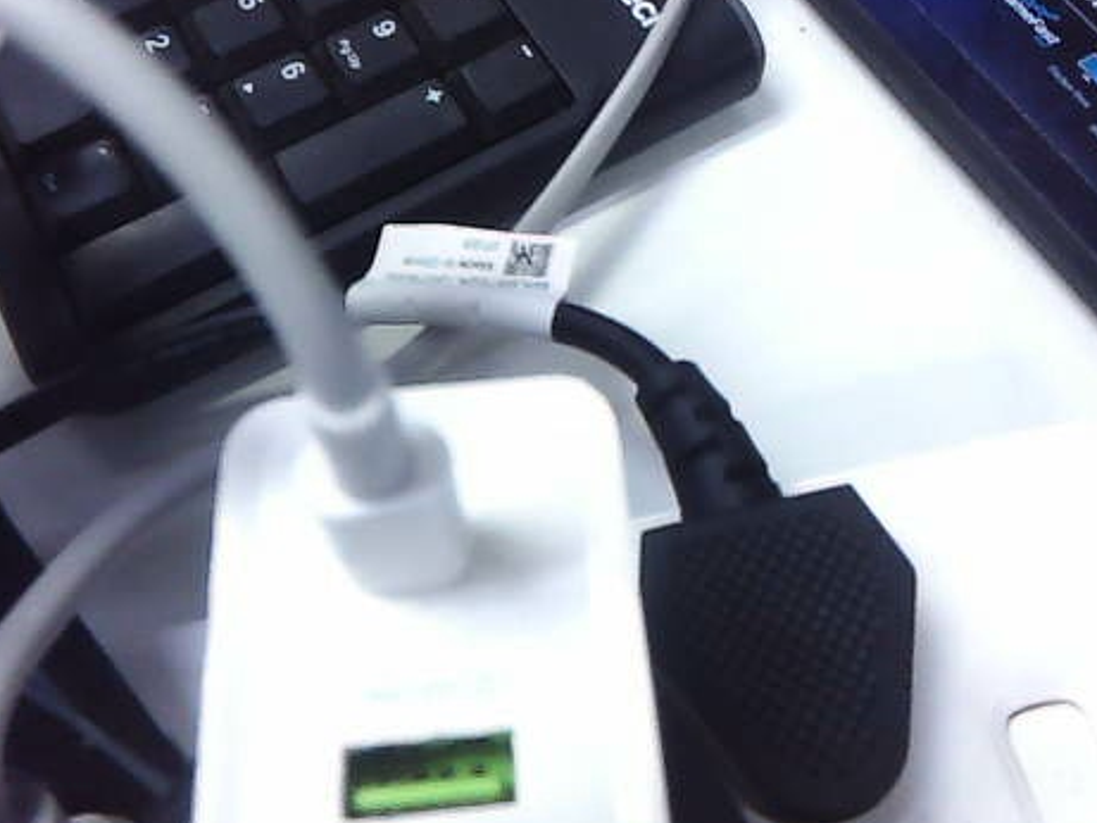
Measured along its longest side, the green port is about 0.5 in.
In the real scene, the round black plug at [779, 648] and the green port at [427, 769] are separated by 2.3 in, point to point.
